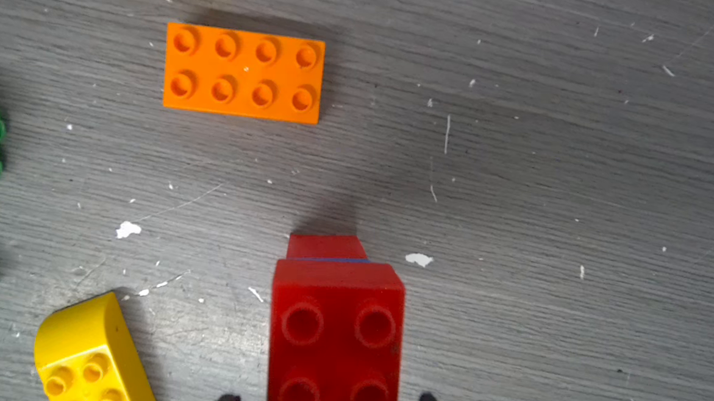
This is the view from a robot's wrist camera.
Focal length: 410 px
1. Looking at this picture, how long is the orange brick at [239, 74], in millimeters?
approx. 60 millimeters
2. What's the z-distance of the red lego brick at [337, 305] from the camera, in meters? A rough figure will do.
approx. 0.09 meters
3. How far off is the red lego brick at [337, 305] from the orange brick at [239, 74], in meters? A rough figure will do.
approx. 0.10 meters
